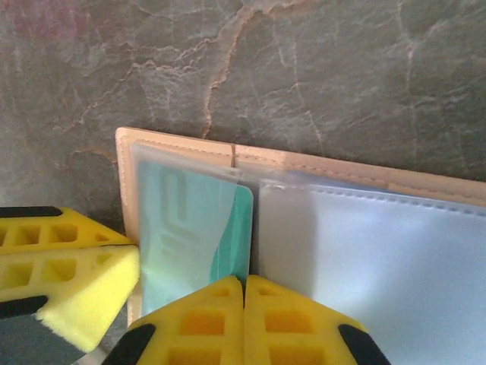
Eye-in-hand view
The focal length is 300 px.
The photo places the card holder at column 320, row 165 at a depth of 3.2 inches.
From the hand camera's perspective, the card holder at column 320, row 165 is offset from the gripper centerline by 1.6 inches up.
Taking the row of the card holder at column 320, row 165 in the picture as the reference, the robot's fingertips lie below it.
